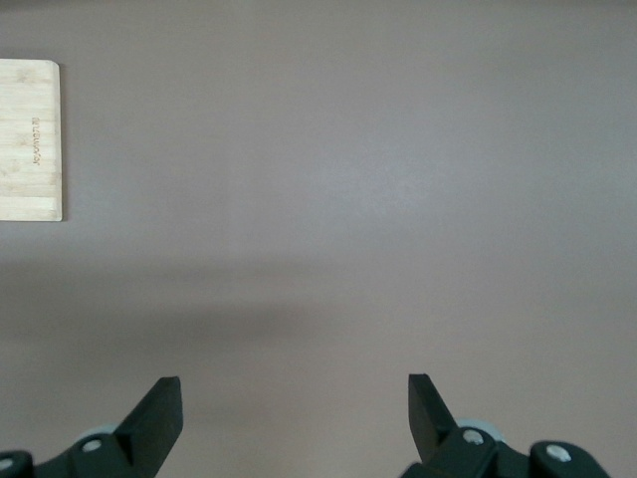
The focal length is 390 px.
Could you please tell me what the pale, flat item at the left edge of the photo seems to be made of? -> Light-coloured wood
The point at [507, 440] is how far from the camera in centimeters? A rough figure will do. Don't use digits. -> sixty-two centimetres
What's the camera depth reading for the cutting board seen at [30, 140] in centimeters? A rough figure will do. Don't use digits. -> fifty-seven centimetres
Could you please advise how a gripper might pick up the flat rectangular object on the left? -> Grip it gently by opposite faces at an exposed edge, and lift it slowly so it stays level.
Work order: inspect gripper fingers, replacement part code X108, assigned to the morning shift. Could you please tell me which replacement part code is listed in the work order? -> The replacement part code listed is X108.
How far is the point at [29, 142] from where the picture was taken in centimeters? A rough figure will do. Don't use digits. -> fifty-seven centimetres
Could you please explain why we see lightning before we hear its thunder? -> Light travels much faster than sound, so the flash reaches us first.
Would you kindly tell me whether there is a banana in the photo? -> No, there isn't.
